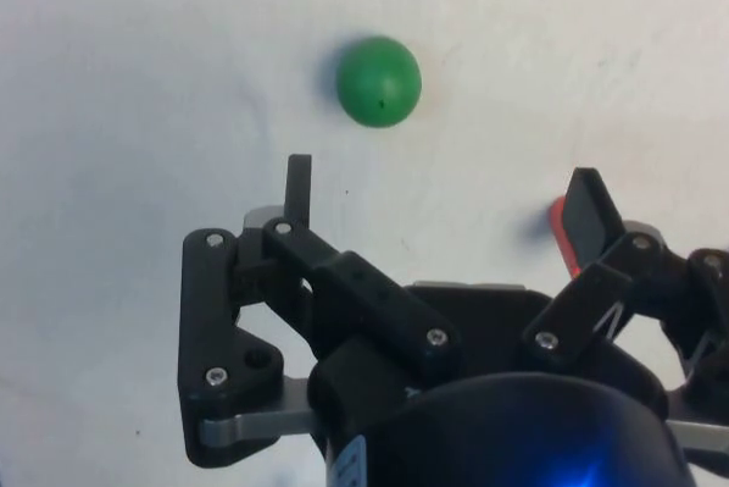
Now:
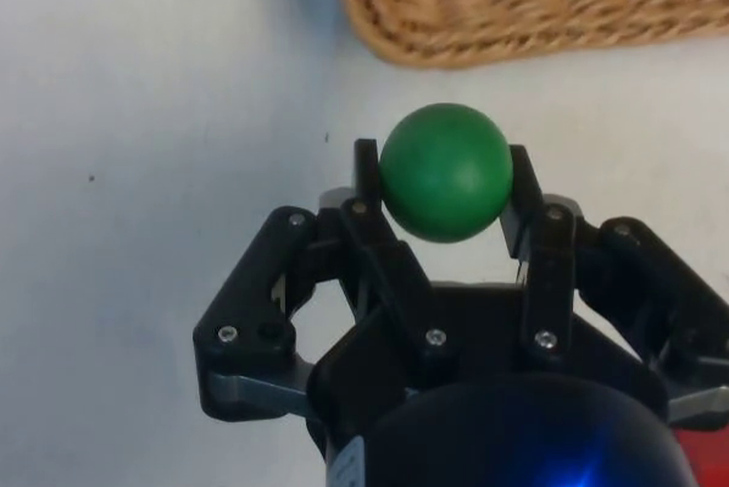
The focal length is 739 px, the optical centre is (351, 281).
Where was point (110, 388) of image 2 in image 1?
[206, 137]
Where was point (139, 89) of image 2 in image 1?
out of view
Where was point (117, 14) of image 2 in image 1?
out of view
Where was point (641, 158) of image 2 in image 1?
out of view
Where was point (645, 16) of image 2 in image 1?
out of view
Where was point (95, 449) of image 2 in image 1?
[184, 201]
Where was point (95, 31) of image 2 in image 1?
out of view
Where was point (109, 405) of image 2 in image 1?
[203, 156]
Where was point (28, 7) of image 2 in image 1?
out of view
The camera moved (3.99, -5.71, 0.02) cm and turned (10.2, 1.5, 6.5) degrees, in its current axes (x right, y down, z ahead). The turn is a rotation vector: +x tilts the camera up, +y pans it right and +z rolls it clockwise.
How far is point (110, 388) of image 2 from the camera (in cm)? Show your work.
Match in image 1: (206, 137)
Lens distortion: small
Without the rotation = (206, 137) rotated by (-10.2, -1.5, -6.5) degrees = (181, 288)
Shift in y = 288 − 388 = -100 px
Pixels from centre = 288 − 281 = 7 px
Depth = (focal length × move down − pixels from centre × move ahead) / shift = (739 × (-5.71) − 7 × 0.02) / (-100) = (-4219.69 − 0.14) / (-100) = -4219.83 / (-100) = 42.2 cm
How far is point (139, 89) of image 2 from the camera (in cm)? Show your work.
Match in image 1: out of view, so can't triangulate
Depth by eye ≈ 34.0 cm
